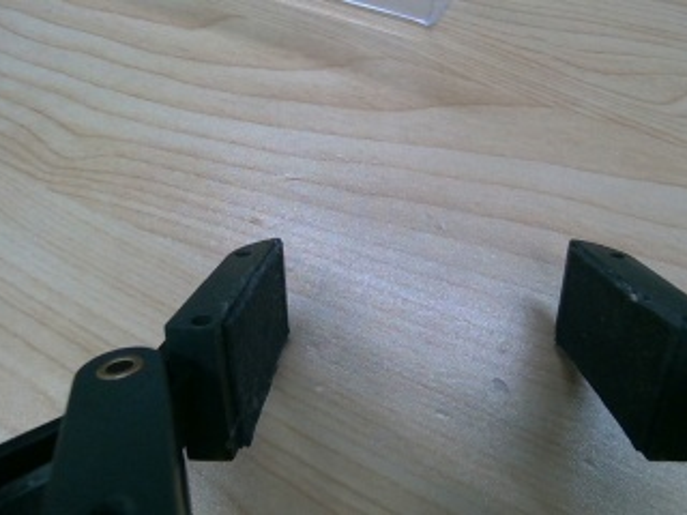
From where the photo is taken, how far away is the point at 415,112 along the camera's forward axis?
14.1 centimetres

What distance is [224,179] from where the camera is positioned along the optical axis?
13.3 cm

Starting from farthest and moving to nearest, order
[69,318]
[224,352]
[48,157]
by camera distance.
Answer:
1. [48,157]
2. [69,318]
3. [224,352]

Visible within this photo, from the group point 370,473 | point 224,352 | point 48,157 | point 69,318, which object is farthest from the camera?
point 48,157

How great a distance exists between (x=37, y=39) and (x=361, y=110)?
0.116m

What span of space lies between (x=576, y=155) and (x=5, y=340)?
0.504 ft

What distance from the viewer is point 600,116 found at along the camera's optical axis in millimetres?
136

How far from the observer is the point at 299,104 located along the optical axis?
146 millimetres

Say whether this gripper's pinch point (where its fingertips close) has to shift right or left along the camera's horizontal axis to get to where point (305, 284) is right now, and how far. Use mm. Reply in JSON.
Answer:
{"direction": "left", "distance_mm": 28}

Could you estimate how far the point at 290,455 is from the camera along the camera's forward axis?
0.097m

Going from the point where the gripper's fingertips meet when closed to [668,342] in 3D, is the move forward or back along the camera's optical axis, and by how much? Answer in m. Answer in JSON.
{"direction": "back", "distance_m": 0.049}

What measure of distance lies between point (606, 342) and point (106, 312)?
0.357 ft

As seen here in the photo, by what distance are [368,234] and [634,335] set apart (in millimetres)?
68

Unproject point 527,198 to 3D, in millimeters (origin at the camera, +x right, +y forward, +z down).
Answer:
(50, 123, -16)

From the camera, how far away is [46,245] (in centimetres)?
12.7

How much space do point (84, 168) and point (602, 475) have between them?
15.1cm

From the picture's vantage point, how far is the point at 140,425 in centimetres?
5.4

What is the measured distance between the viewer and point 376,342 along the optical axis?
0.351 feet

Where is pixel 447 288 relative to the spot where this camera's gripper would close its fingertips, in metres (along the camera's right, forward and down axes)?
(0.006, 0.001, 0.001)

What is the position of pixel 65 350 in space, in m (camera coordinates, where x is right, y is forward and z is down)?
(-0.063, 0.112, 0.021)

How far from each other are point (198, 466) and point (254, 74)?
0.117 m

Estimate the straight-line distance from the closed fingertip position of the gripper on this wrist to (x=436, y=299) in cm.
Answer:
0.5

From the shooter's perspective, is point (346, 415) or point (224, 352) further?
point (346, 415)

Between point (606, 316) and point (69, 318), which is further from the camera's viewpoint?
point (69, 318)

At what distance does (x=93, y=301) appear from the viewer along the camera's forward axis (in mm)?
118

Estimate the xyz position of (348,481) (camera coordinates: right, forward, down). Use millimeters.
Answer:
(1, 93, 45)

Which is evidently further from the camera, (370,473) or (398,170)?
(398,170)
